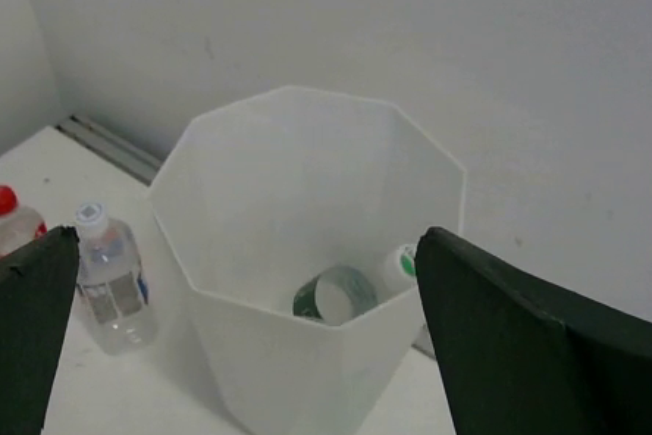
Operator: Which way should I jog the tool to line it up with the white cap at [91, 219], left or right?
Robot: I'd say left.
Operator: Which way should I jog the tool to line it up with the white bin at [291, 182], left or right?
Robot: I'd say right.
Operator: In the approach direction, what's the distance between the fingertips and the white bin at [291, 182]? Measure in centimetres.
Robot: About 24.5 centimetres.
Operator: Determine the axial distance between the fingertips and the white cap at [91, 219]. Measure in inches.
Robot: 8.2 inches more.
